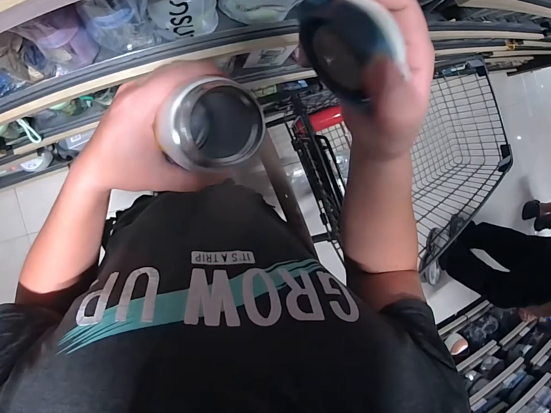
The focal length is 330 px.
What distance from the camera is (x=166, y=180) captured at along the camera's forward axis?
244 millimetres

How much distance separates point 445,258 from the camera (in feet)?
5.405

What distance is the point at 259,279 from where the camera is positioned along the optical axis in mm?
264

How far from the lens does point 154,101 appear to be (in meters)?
0.210

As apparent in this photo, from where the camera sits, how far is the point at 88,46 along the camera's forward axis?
0.399 metres

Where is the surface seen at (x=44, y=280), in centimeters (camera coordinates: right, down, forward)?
(-23.2, 8.1, 27.5)

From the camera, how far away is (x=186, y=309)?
221 mm

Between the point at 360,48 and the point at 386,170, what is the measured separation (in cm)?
11.9

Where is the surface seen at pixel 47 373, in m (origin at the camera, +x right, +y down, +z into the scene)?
(-0.137, 0.113, 0.156)

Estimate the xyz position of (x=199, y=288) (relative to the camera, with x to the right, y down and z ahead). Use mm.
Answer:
(-56, 63, 244)

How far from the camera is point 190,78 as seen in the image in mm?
208

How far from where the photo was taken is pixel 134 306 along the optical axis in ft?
0.682

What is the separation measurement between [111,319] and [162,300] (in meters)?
0.040

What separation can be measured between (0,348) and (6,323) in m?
0.035

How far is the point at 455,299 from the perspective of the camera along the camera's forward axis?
1891 millimetres
